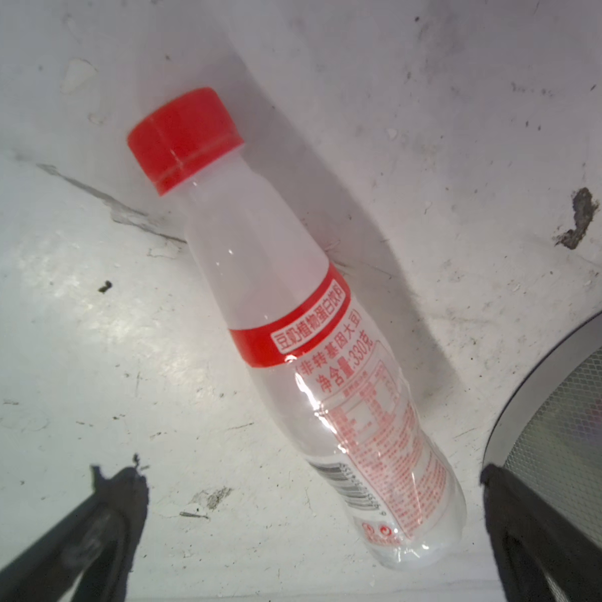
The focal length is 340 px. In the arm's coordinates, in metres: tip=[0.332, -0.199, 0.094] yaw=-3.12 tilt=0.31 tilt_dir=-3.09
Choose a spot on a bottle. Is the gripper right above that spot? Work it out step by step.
Bottle: at (326, 372)
Spot straight below the gripper: (297, 426)
Error right in the image: about 0.010 m
Error up in the image: about 0.019 m
Image right, in the arm's axes = (cos(yaw), sin(yaw)) = (cos(-3.12), sin(-3.12)) = (-1.000, -0.022)
Image up, in the arm's axes = (-sin(yaw), cos(yaw)) = (0.022, -1.000)
Move = error right * image right + error up * image up = 0.010 * (-1.000, -0.022) + 0.019 * (0.022, -1.000) = (-0.010, -0.019) m
Goal = tip + move = (0.332, -0.199) + (-0.010, -0.019) = (0.322, -0.218) m
Distance to move = sqrt((-0.010)^2 + (-0.019)^2) = 0.021 m
Lined up (within 0.02 m)? 0.021 >= 0.02, so no
